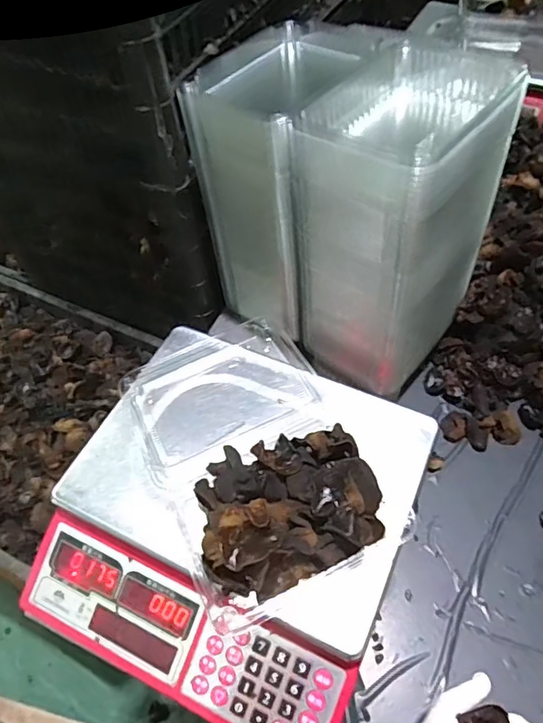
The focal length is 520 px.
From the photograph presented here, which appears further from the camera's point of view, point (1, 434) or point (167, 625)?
point (1, 434)

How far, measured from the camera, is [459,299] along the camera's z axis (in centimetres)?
62.1

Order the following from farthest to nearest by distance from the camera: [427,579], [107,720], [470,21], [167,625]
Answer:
1. [107,720]
2. [470,21]
3. [427,579]
4. [167,625]

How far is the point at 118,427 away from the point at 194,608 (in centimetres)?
17.6

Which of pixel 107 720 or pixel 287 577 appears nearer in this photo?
pixel 287 577

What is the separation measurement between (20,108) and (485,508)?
0.671 metres

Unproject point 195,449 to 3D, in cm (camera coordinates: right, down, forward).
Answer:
(-7.1, 8.3, 48.5)

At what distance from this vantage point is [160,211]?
1.982 feet

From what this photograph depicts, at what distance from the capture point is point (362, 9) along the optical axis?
1.050 meters

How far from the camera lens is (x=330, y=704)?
405mm

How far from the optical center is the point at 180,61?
0.504 m

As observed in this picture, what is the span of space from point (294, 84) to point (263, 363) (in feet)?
1.030

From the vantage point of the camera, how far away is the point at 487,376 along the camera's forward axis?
61.1cm

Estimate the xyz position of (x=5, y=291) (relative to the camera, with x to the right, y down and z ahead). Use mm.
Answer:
(-452, -119, 883)

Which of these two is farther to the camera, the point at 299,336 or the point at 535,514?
the point at 299,336

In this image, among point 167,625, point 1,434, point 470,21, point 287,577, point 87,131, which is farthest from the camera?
point 470,21

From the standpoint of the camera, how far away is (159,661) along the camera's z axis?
442mm

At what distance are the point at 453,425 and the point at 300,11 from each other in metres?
0.589

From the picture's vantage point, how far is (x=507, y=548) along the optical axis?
0.522 metres

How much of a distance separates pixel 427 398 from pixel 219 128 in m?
0.382

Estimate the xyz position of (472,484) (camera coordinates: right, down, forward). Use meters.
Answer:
(0.218, 0.133, 0.564)

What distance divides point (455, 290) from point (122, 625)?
1.608 feet

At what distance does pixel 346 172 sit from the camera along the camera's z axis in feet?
1.376
